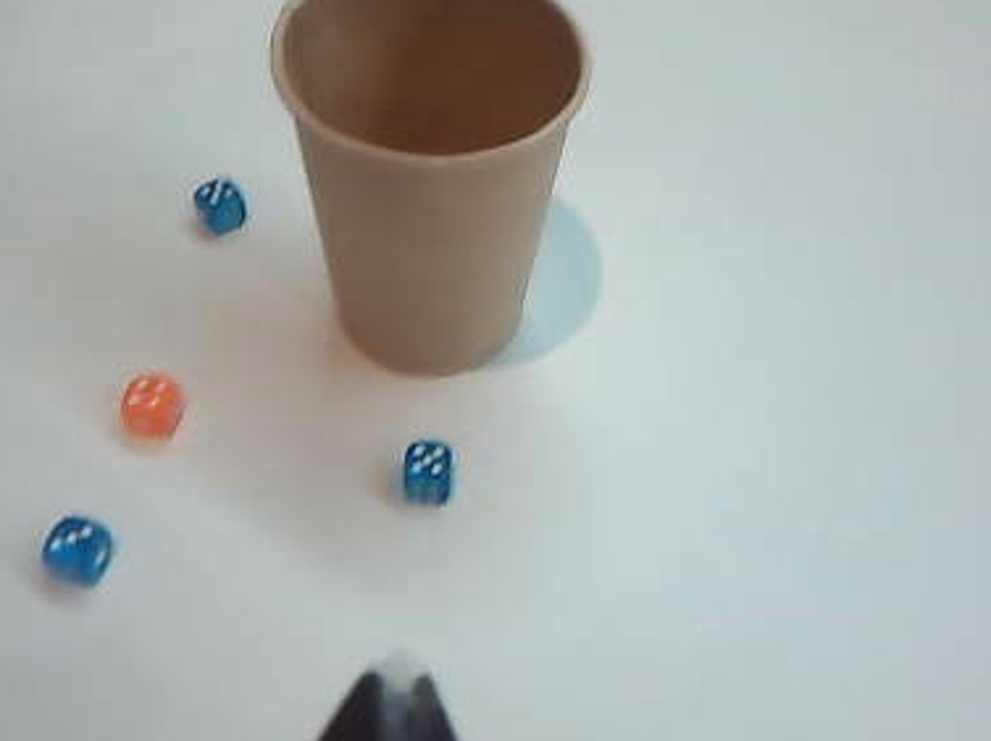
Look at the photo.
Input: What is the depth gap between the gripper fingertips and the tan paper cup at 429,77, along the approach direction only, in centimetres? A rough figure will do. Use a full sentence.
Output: Only counting the approach direction, the tan paper cup at 429,77 is forward of the fingertip plane by 23 centimetres.
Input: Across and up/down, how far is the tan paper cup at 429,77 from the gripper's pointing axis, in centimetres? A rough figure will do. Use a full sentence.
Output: To line the gripper up with the tan paper cup at 429,77 in its own frame, it should move 2 centimetres left and 5 centimetres down.
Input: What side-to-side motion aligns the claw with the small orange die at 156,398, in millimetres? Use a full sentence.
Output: To line the gripper up with the small orange die at 156,398, it needs to move 83 millimetres left.
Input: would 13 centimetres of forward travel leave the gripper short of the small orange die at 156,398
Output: yes
